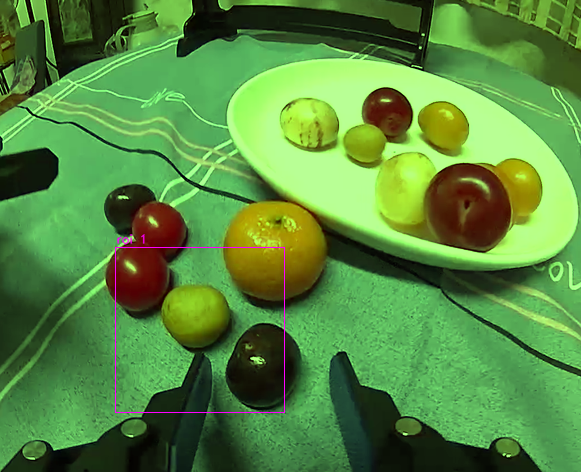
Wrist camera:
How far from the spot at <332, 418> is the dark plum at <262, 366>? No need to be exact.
roughly 4 centimetres

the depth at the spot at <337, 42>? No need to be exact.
roughly 46 centimetres

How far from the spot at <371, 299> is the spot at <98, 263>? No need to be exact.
roughly 14 centimetres

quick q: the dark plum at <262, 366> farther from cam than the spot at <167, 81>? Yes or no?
no

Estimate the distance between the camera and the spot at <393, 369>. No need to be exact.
roughly 13 centimetres

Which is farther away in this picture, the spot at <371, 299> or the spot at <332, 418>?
the spot at <371, 299>

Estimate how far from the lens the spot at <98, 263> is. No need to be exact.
roughly 17 centimetres

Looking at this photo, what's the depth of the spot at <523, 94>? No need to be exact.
roughly 36 centimetres

